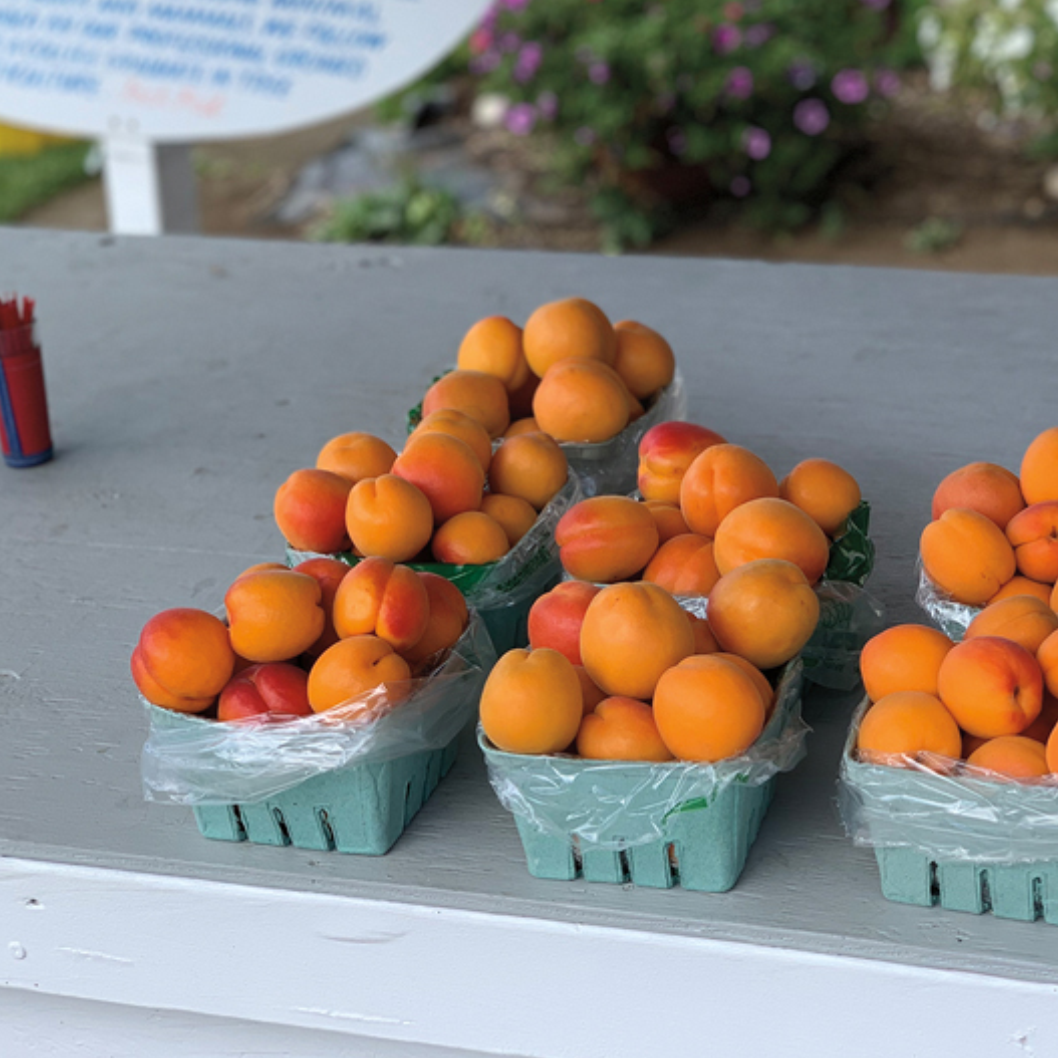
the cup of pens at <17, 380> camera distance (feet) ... 4.8
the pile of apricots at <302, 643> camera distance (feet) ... 3.5
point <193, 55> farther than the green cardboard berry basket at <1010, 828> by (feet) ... 4.3
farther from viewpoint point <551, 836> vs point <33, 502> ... point <33, 502>
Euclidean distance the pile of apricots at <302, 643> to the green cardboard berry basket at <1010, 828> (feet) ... 0.9
